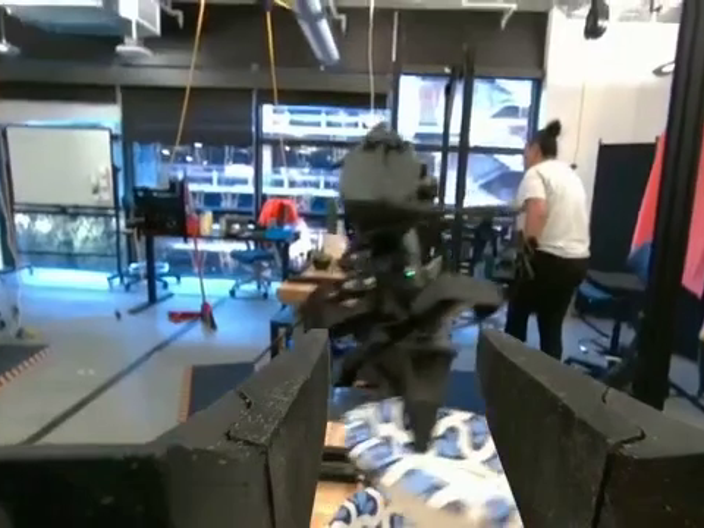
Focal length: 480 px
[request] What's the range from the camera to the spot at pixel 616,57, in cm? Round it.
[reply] 499
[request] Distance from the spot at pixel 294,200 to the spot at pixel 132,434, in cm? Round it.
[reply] 325
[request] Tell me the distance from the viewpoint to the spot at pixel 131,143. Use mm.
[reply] 5195
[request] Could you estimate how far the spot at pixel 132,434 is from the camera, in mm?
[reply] 2514
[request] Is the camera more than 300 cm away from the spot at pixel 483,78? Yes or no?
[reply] Yes
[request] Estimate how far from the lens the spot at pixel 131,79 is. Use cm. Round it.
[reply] 510
